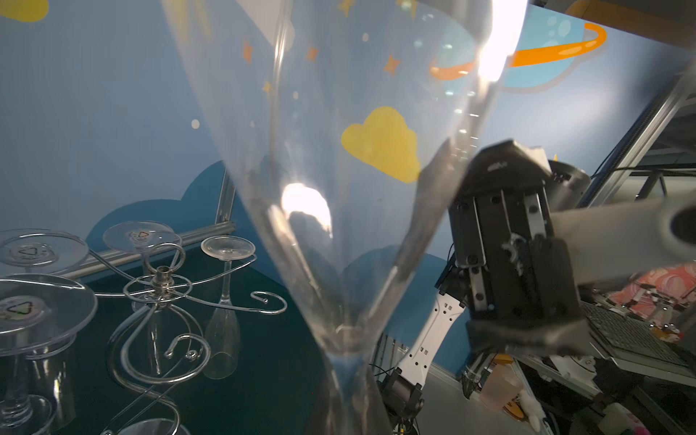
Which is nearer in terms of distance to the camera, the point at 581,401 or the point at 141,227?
the point at 141,227

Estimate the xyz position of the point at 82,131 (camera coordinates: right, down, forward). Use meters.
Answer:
(-0.508, -0.206, 0.477)

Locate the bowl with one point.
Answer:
(358, 189)

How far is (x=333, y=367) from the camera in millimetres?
82

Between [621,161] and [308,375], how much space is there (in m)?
0.889

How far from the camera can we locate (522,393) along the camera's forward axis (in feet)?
2.642

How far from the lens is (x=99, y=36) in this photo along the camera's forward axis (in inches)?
17.48

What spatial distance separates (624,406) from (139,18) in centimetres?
199.1

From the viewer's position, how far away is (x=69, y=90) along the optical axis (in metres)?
0.439

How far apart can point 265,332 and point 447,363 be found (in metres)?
0.614

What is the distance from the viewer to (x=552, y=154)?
0.627m

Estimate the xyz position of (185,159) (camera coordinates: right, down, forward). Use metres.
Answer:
(-0.458, -0.227, 0.708)

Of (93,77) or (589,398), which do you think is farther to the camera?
(589,398)

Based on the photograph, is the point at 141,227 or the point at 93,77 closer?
the point at 141,227

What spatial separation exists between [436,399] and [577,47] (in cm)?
90.6

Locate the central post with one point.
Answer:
(162,271)

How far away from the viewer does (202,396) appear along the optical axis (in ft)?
1.594

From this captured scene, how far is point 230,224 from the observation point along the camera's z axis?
3.109ft

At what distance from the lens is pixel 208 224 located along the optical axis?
0.913 metres
